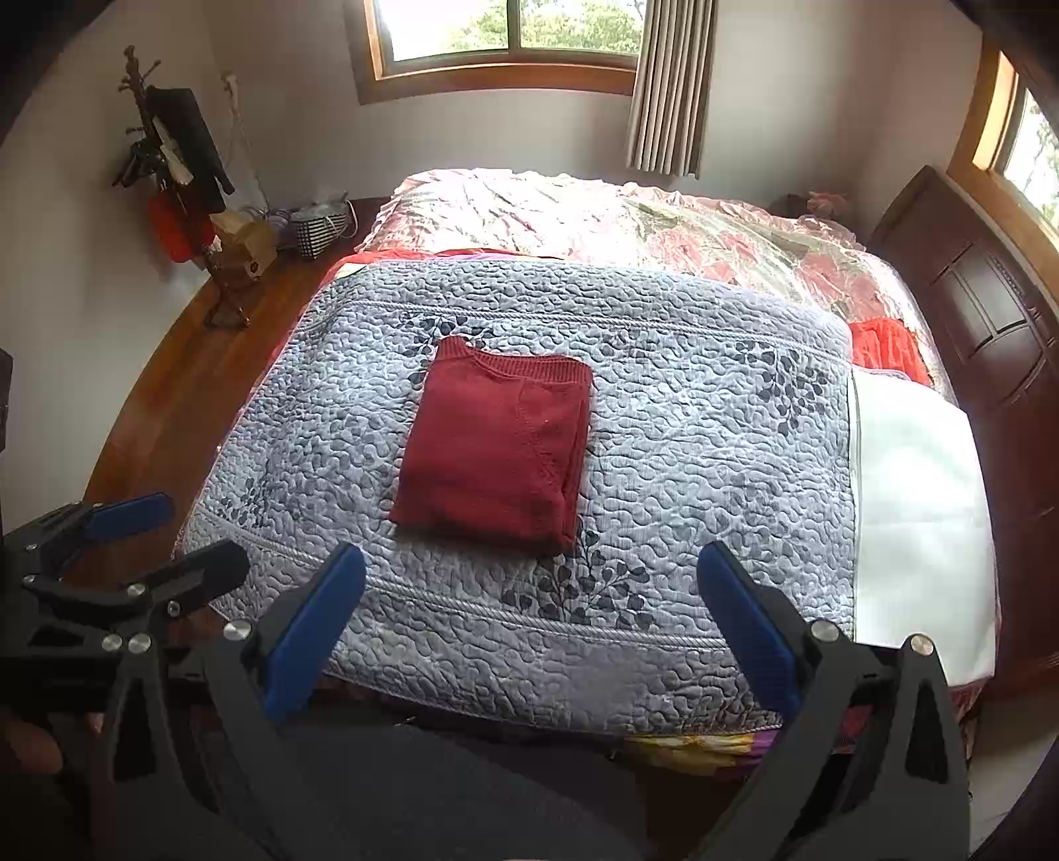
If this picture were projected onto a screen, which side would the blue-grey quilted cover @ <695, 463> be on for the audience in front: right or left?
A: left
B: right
B
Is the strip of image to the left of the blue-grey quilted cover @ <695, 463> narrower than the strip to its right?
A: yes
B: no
B
